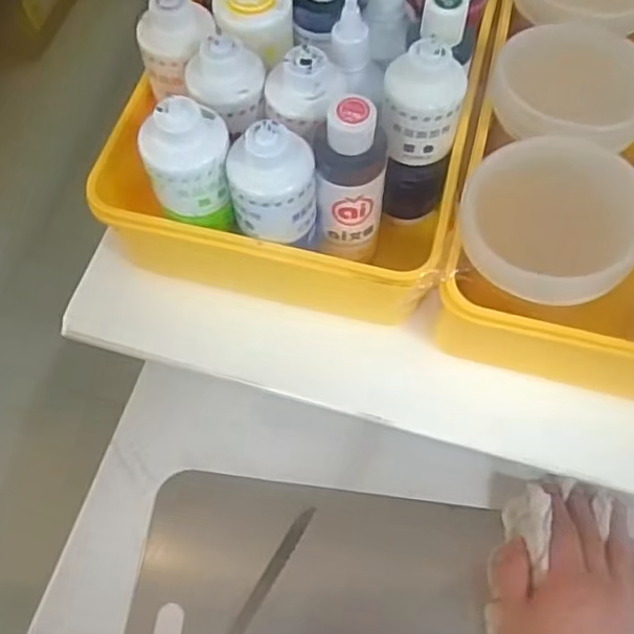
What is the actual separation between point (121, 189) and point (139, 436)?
9.56 inches

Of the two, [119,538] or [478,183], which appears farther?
[119,538]

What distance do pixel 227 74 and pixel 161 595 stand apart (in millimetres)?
407

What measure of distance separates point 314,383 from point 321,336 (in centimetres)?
4.3

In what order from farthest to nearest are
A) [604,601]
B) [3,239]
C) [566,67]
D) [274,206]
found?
1. [3,239]
2. [604,601]
3. [566,67]
4. [274,206]

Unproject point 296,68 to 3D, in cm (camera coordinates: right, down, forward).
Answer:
(-1.2, -14.4, 37.7)

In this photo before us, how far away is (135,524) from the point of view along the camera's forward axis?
0.556 m

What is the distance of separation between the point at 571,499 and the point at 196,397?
1.105 feet

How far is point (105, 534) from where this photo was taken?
552 millimetres

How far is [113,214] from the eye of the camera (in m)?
0.423

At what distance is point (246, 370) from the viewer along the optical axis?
52.7 centimetres

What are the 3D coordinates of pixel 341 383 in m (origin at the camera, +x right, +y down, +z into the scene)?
(0.020, 0.054, 0.526)

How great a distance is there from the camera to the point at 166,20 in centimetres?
40.2

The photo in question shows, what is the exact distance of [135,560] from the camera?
544 mm

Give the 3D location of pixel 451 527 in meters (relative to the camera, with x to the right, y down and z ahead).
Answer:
(0.116, 0.182, 0.563)

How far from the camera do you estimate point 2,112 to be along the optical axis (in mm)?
1863

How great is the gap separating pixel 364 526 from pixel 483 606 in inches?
4.53

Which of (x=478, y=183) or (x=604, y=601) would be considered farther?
(x=604, y=601)

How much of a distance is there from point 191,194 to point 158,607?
347mm

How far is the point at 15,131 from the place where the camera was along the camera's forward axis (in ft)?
6.239

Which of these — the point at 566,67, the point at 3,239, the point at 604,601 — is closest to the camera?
the point at 566,67

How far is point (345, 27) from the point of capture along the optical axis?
0.400 metres

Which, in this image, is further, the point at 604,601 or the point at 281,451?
the point at 281,451
